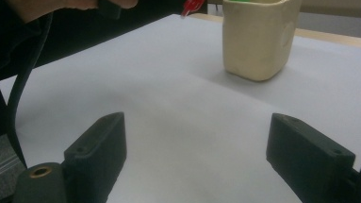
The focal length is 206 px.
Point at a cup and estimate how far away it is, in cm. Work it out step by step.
Pixel: (260, 35)
Opposite edges: (222, 39), (292, 39)
Size in pixels = 292 - 222 = 70 px
Actual size: about 9.7 cm
Distance from the camera = focal length * actual size / size in pixels = 206 * 9.7 / 70 = 28.5 cm
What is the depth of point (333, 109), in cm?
24.9
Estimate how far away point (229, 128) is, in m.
0.248
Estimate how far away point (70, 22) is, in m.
0.661
